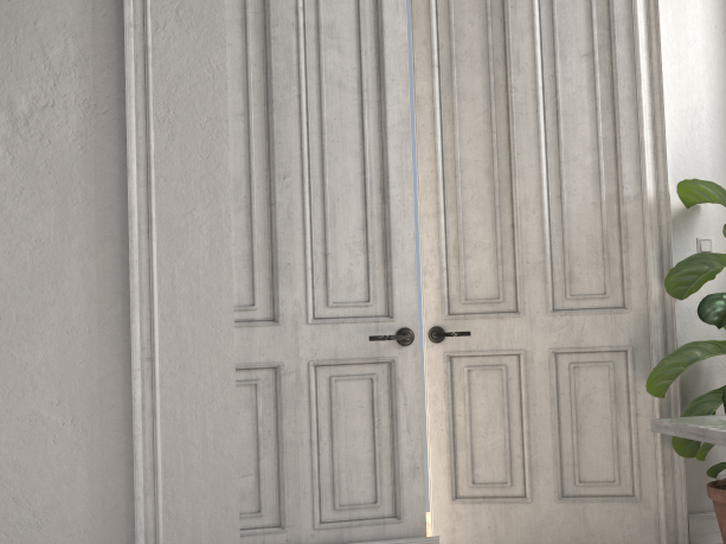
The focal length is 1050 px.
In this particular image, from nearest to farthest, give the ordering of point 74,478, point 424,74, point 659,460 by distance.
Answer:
point 74,478 < point 659,460 < point 424,74

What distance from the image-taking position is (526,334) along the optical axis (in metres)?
4.84

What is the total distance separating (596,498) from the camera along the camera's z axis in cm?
474

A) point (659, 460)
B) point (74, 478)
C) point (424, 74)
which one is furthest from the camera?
point (424, 74)

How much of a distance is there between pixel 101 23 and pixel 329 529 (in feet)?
7.53

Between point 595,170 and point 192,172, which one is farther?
point 595,170

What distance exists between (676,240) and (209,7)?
2.32m

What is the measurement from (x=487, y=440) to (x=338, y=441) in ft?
2.63

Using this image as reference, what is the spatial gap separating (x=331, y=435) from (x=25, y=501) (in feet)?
4.04

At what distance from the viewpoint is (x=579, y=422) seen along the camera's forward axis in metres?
4.79

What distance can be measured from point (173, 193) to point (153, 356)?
669mm

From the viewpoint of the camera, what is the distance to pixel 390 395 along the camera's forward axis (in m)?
4.51

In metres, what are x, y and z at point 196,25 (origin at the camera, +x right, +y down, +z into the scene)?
(-0.70, -1.03, 4.43)

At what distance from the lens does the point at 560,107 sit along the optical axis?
15.9 ft

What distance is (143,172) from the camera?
435cm

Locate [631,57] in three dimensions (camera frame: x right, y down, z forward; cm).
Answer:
(124, -99, 478)

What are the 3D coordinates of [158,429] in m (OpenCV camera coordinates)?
(-0.82, 0.63, 4.29)

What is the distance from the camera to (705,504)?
470cm

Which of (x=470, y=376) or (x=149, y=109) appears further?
(x=470, y=376)

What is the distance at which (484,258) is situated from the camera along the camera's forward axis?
4919mm

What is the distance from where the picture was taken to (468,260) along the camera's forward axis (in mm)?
4940

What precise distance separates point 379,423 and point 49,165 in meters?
1.73

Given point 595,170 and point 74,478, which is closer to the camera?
point 74,478
